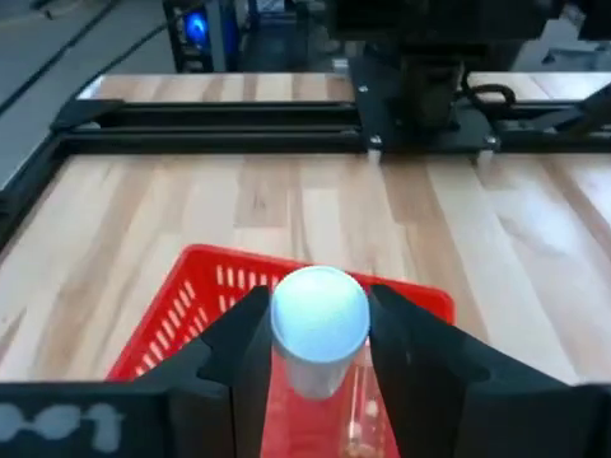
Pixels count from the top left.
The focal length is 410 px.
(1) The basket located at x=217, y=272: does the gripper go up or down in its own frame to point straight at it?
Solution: It's down in the gripper's frame.
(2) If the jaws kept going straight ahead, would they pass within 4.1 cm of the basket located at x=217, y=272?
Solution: no
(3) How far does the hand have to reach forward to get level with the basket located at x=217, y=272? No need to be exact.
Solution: 5 in in the pointing direction.
